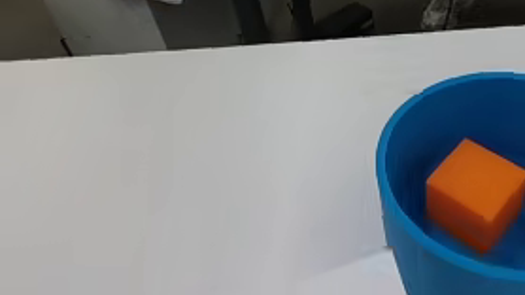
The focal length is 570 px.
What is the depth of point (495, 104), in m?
0.430
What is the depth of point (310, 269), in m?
0.441
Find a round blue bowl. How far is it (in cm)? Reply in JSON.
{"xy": [406, 165], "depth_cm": 43.6}
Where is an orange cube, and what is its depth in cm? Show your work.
Position in the image: (476, 191)
Edge pixels: (448, 234), (501, 155)
Span in pixels = √((501 - 448)² + (234 - 155)²) = 95 px
Physical span ≈ 7.3 cm
Depth = focal length · physical span / span in pixels = 570 · 7.3 / 95 = 43.8 cm
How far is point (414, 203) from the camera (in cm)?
45.3
